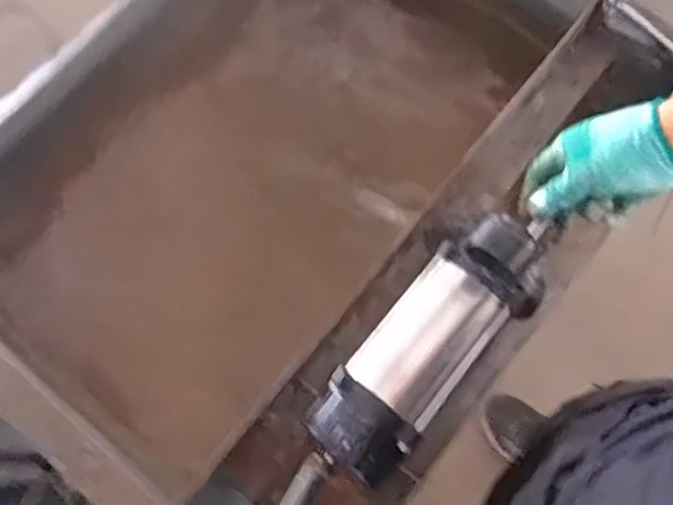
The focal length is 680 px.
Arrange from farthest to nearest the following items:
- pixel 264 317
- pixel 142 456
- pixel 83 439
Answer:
pixel 264 317 → pixel 142 456 → pixel 83 439

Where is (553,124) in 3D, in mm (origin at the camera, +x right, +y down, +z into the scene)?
(229, -135, 720)

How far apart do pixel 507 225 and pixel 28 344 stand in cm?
54.4

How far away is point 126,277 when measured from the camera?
2.700 ft

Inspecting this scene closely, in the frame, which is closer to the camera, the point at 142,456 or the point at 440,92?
the point at 142,456

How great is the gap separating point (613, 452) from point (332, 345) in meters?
0.292

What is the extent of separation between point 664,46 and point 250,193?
19.75 inches

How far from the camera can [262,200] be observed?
870 mm

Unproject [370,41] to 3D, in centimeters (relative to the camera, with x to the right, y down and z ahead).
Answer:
(4.5, -27.9, 90.7)

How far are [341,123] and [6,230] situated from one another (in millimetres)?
425

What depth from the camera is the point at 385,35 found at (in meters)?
0.906

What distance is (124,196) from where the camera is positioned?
0.834 metres

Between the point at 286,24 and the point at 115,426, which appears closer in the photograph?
the point at 115,426

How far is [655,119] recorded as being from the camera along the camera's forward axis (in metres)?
0.523

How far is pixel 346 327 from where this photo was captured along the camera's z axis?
2.159 ft

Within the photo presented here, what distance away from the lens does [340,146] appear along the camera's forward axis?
0.893m

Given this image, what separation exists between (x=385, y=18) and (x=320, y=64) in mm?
105

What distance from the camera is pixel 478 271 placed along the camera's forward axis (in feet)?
1.854

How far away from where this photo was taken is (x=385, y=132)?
900mm

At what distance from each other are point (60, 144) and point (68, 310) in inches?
7.67

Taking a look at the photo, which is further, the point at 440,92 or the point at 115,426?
the point at 440,92

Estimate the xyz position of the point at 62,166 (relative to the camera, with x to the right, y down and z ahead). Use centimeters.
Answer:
(-32.4, -10.2, 81.3)

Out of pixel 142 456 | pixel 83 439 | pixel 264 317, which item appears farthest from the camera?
pixel 264 317
